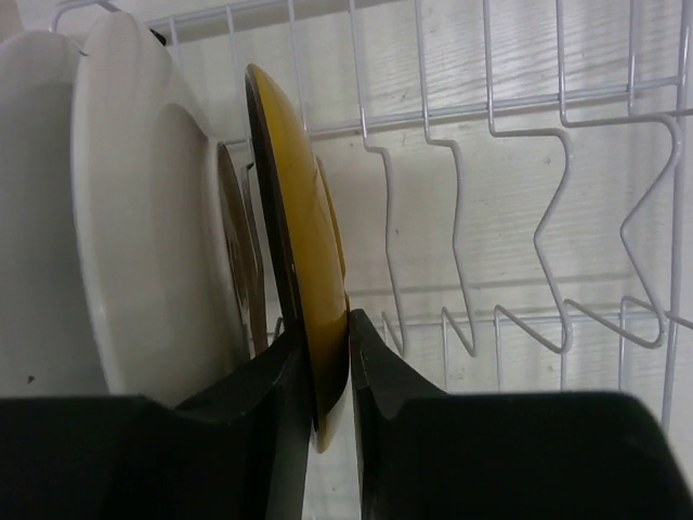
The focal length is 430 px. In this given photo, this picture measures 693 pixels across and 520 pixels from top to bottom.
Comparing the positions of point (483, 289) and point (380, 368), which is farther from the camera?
point (483, 289)

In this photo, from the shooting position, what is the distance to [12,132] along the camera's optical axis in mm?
95

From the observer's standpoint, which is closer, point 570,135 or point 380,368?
point 380,368

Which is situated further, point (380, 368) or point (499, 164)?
point (499, 164)

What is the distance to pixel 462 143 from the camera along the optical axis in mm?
223

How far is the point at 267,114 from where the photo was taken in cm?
11.8

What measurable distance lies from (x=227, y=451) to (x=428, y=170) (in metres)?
0.20

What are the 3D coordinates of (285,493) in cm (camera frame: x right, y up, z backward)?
(-1.2, -4.2, -7.8)

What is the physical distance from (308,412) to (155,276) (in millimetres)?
53

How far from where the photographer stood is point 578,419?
32 millimetres

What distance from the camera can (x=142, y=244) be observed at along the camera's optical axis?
0.09 metres

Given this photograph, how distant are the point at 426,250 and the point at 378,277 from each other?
32 millimetres

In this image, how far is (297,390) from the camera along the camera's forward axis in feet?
0.31

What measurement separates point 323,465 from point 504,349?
146 mm

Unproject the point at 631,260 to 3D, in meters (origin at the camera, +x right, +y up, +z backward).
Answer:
(0.149, 0.001, -0.223)

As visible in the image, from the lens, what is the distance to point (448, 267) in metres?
0.24

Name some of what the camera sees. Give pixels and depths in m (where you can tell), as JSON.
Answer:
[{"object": "amber plate", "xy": [290, 206], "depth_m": 0.112}, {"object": "brownish plate", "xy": [232, 249]}]

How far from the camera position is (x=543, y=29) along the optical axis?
0.20 meters
